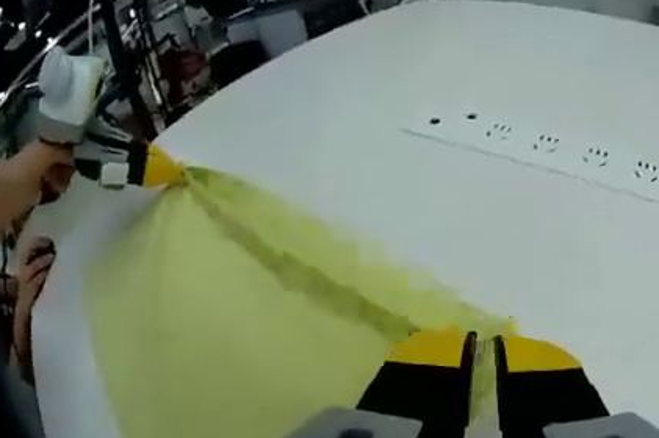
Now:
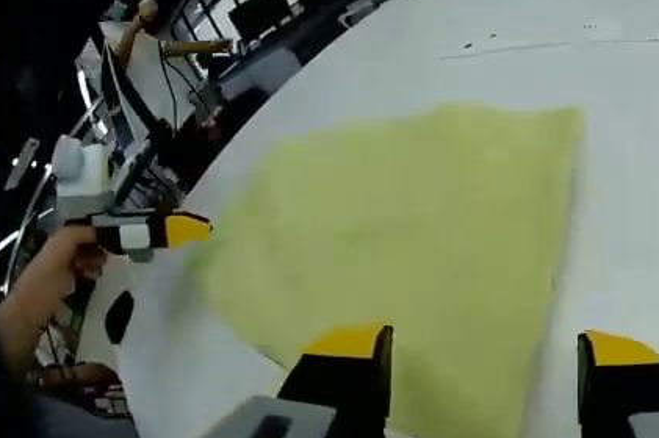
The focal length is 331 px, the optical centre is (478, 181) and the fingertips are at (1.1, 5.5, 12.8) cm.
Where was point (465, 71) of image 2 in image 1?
[420, 163]
